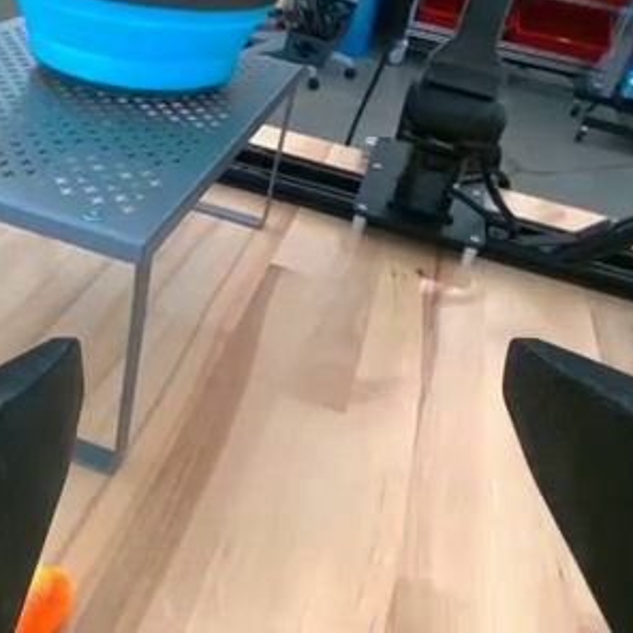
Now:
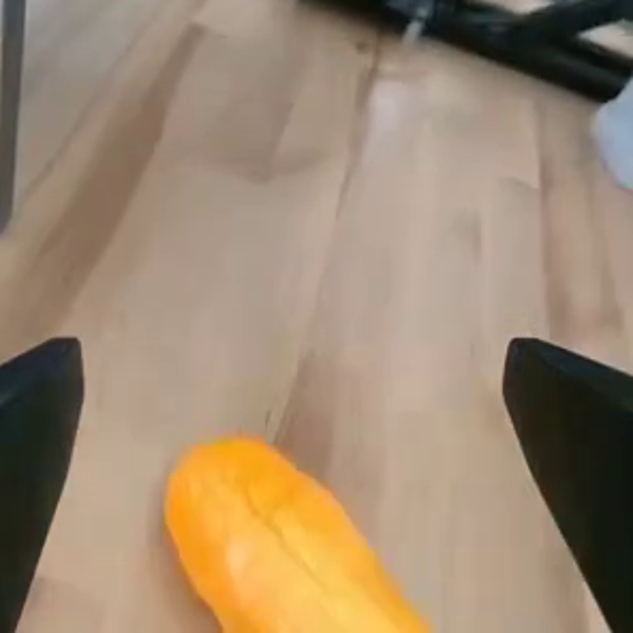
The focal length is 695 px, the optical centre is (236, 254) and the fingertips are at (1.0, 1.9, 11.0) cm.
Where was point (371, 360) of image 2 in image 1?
[461, 580]
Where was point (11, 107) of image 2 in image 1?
[134, 368]
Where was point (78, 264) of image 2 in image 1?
[184, 499]
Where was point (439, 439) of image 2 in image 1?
out of view
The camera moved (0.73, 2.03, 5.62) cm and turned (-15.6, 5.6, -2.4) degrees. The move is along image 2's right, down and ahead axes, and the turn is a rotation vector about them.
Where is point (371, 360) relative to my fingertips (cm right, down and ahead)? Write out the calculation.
Same point in image 1: (461, 580)
Lens distortion: small, but the shift is too small to rely on once the turn is undone
Depth ≈ 34.4 cm
Right of the camera = (x − centre x) × depth / focal length = (371 − 236) × 34.4 / 695 = 6.7 cm
Down from the camera = (y − centre y) × depth / focal length = (360 − 254) × 34.4 / 695 = 5.2 cm
Offset = (right, down, depth) − fingertips = (6.7, 5.2, 34.4) − (1.0, 1.9, 11.0) = (5.7, 3.3, 23.4) cm
Would the fingertips close on that exact spot? no
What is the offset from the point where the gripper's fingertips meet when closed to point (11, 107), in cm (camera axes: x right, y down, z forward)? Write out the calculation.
Same point in image 1: (134, 368)
Lens distortion: small
Without the rotation = (134, 368) rotated by (15.6, -5.6, 2.4) degrees = (63, 172)
Parallax in y = 172 − 107 = 65 px
Pixels from centre = 172 − 254 = -82 px
Depth = (focal length × move down − pixels from centre × move ahead) / parallax = (695 × 2.03 − (-82) × 5.62) / 65 = (1410.85 − (-460.84)) / 65 = 1871.69 / 65 = 28.8 cm
Right of the camera = (x − centre x) × depth / focal length = (11 − 236) × 28.8 / 695 = -9.3 cm
Down from the camera = (y − centre y) × depth / focal length = (107 − 254) × 28.8 / 695 = -6.1 cm
Offset = (right, down, depth) − fingertips = (-9.3, -6.1, 28.8) − (1.0, 1.9, 11.0) = (-10.3, -8.0, 17.8) cm
Would the fingertips close on that exact spot? no
